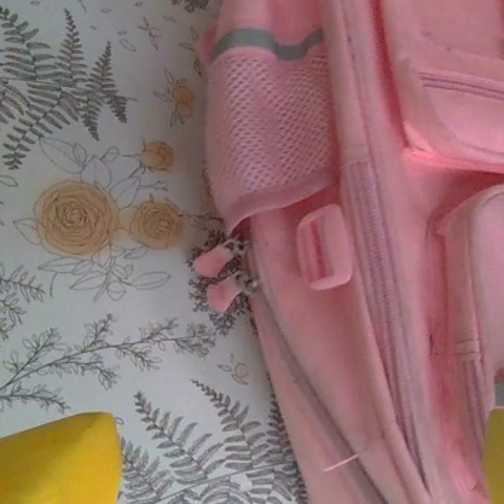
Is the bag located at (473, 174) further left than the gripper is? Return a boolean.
False
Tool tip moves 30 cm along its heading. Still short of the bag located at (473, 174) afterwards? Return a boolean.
False
